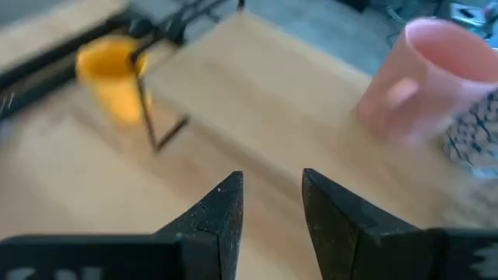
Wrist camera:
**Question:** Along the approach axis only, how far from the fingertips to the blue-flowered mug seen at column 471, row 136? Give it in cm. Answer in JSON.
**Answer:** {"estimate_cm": 13.9}

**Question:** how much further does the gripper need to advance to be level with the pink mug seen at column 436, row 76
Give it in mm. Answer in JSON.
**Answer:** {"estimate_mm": 111}

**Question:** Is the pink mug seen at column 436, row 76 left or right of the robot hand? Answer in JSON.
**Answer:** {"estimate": "right"}

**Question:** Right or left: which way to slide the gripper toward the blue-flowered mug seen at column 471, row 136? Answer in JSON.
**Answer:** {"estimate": "right"}

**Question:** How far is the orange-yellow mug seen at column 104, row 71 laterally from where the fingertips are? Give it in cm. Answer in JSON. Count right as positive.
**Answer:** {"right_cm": -22.0}

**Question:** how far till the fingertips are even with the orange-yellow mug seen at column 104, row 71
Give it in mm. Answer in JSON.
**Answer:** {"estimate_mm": 281}

